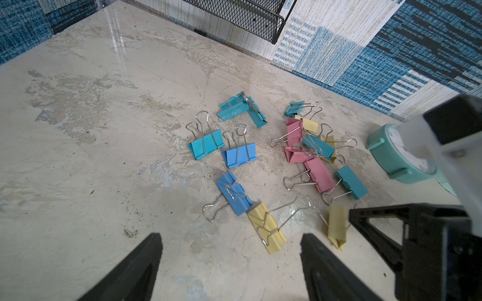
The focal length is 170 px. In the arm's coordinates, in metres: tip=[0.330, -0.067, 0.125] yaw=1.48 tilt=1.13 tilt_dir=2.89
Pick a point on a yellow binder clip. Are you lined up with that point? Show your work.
Yellow binder clip: pixel (263, 222)
Going straight down, the gripper lands at: (201, 259)
Error right in the picture ≈ 0.069 m
Error up in the picture ≈ 0.036 m
Picture right, in the arm's axes = (cos(yaw), sin(yaw)) = (cos(1.48), sin(1.48)) = (0.091, 0.996)
Picture up, in the arm's axes = (-sin(yaw), cos(yaw)) = (-0.996, 0.091)
Move = error right × picture right + error up × picture up = 0.069 × (0.091, 0.996) + 0.036 × (-0.996, 0.091) = (-0.030, 0.072) m
Goal = tip + move = (0.330, -0.067) + (-0.030, 0.072) = (0.300, 0.005) m
Distance to move = √((-0.030)² + 0.072²) = 0.078 m
Lined up (within 0.02 m)? 0.078 ≥ 0.02, so no
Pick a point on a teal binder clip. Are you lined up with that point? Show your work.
Teal binder clip: pixel (209, 142)
Going straight down, the gripper lands at: (201, 259)
Error right in the picture ≈ -0.005 m, ignoring height (the point only appears right of the landing spot because of the viewpoint)
Error up in the picture ≈ 0.133 m
Picture right, in the arm's axes = (cos(yaw), sin(yaw)) = (cos(1.48), sin(1.48)) = (0.091, 0.996)
Picture up, in the arm's axes = (-sin(yaw), cos(yaw)) = (-0.996, 0.091)
Move = error right × picture right + error up × picture up = -0.005 × (0.091, 0.996) + 0.133 × (-0.996, 0.091) = (-0.133, 0.007) m
Goal = tip + move = (0.330, -0.067) + (-0.133, 0.007) = (0.197, -0.060) m
Distance to move = √((-0.133)² + 0.007²) = 0.133 m
Lined up (within 0.02 m)? 0.133 ≥ 0.02, so no
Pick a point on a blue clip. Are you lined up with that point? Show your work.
Blue clip: pixel (295, 108)
Going straight down, the gripper lands at: (201, 259)
Error right in the picture ≈ 0.165 m
Error up in the picture ≈ 0.252 m
Picture right, in the arm's axes = (cos(yaw), sin(yaw)) = (cos(1.48), sin(1.48)) = (0.091, 0.996)
Picture up, in the arm's axes = (-sin(yaw), cos(yaw)) = (-0.996, 0.091)
Move = error right × picture right + error up × picture up = 0.165 × (0.091, 0.996) + 0.252 × (-0.996, 0.091) = (-0.236, 0.187) m
Goal = tip + move = (0.330, -0.067) + (-0.236, 0.187) = (0.094, 0.120) m
Distance to move = √((-0.236)² + 0.187²) = 0.301 m
Lined up (within 0.02 m)? 0.301 ≥ 0.02, so no
